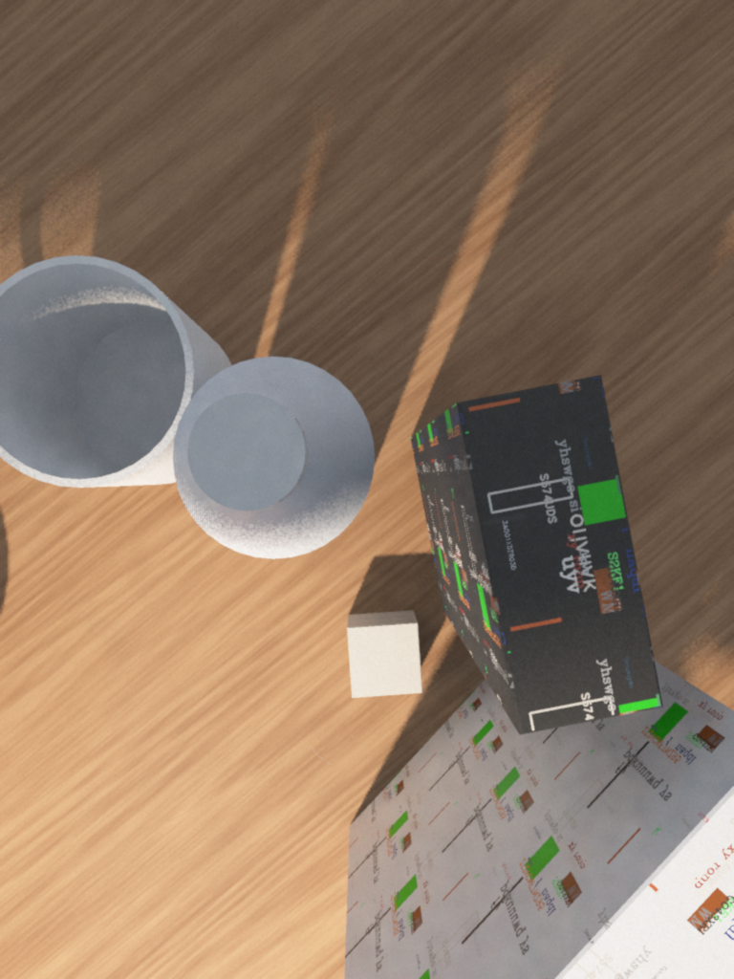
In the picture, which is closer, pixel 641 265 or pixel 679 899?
pixel 679 899

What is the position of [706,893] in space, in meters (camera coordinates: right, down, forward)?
(0.083, 0.099, 0.187)

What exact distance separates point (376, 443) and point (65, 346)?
0.516ft

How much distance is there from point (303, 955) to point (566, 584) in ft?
1.002

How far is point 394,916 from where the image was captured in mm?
281

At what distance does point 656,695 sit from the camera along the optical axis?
0.670ft

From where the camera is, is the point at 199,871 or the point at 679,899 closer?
the point at 679,899

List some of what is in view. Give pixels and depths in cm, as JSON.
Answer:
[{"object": "box", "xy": [539, 553], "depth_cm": 20.3}, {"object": "bottle", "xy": [272, 457], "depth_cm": 19.4}]

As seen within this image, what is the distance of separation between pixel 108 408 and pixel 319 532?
0.193 m

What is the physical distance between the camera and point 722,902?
0.187 metres

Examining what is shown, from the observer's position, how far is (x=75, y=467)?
0.332m

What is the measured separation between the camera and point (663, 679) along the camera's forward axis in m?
0.251

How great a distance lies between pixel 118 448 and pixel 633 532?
10.60 inches

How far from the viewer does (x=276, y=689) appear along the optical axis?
396mm

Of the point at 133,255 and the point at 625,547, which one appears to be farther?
the point at 133,255

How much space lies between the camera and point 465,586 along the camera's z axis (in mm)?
266

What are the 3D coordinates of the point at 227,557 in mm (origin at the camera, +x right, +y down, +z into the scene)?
(-72, 35, 395)

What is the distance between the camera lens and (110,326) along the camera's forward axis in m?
0.379
